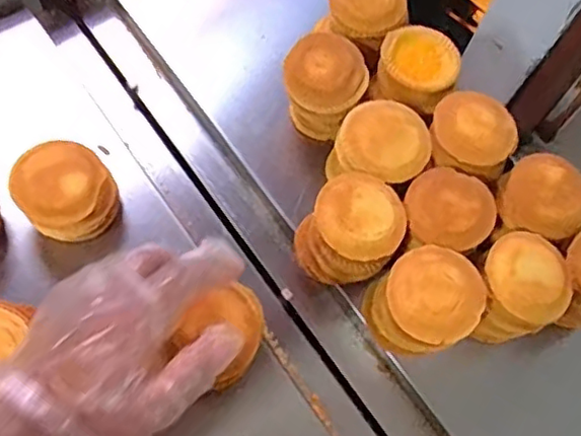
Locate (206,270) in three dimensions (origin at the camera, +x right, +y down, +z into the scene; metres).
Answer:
(-0.049, 0.030, 0.374)

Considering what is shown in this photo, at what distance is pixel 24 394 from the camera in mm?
326

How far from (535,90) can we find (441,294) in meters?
1.044

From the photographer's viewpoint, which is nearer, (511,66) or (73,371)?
(73,371)

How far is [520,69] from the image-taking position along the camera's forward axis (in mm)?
1329

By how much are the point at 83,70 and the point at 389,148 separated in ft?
1.127

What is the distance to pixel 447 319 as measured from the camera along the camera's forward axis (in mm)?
466

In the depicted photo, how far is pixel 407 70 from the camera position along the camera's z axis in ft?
1.858

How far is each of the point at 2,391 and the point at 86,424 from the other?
4.6cm

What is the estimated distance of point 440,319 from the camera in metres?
0.465

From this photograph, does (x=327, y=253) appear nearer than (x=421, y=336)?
No

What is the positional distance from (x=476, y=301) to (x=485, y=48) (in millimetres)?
1015

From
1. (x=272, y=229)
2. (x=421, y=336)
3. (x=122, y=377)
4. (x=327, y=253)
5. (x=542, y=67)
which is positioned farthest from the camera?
(x=542, y=67)

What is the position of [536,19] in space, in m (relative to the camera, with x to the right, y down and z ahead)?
(0.478, -0.385, 1.241)

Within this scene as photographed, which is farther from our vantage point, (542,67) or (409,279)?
(542,67)

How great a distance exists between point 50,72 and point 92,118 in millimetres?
69

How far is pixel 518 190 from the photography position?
52.8 centimetres

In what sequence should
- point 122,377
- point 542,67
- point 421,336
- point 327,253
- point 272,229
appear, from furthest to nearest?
point 542,67
point 272,229
point 327,253
point 421,336
point 122,377

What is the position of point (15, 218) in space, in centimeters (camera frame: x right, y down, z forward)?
(-24.4, 0.0, 57.6)

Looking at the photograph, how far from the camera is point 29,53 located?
0.652 meters

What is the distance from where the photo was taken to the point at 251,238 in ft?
1.950

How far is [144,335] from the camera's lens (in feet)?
1.127

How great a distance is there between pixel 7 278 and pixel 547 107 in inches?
48.56
